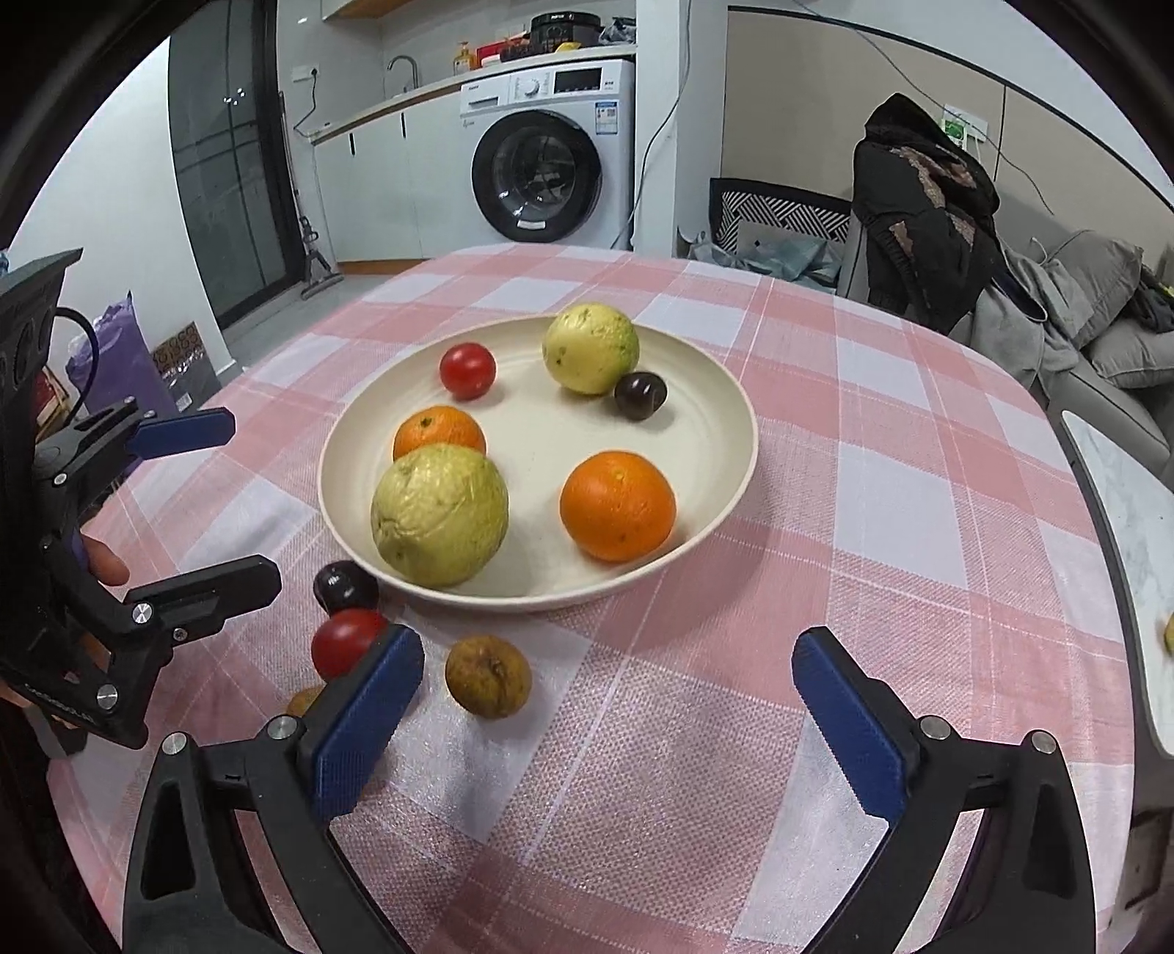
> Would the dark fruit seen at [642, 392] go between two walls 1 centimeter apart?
no
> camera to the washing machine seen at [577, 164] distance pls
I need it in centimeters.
about 103.3 centimeters
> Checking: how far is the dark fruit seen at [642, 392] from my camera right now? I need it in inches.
about 8.2 inches
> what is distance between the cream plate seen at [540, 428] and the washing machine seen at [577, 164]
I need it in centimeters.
about 126.7 centimeters
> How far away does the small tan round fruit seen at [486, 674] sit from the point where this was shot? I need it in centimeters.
about 11.5 centimeters
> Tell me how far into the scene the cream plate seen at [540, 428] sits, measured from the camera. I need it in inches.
about 8.6 inches
